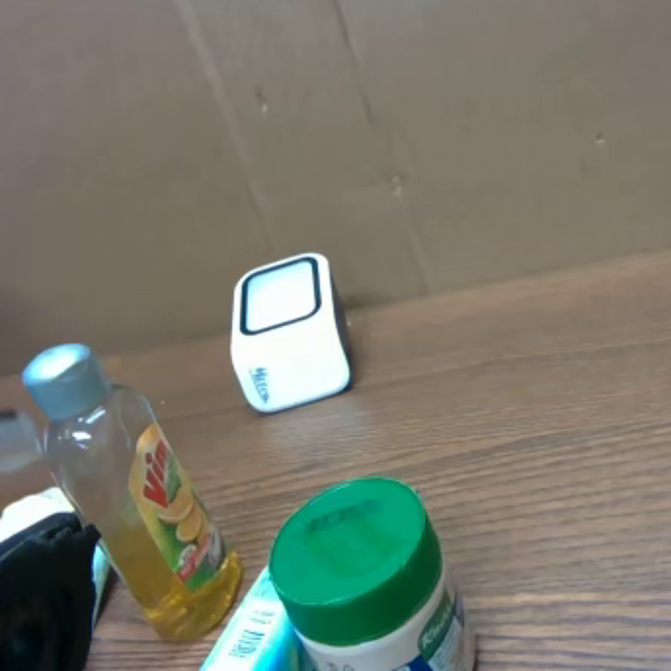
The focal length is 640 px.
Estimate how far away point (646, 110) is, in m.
0.545
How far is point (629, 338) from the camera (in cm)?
47.8
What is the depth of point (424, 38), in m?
0.547
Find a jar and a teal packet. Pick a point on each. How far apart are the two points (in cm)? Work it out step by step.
Jar: at (357, 566), depth ≈ 23.6 cm
Teal packet: at (258, 642), depth ≈ 26.0 cm
Difference in the image plane ≈ 6.1 cm
Depth difference = 26.0 - 23.6 = 2.4 cm
Total distance = sqrt(difference in the image plane^2 + depth difference^2) = sqrt(6.1^2 + 2.4^2) = 6.6 cm
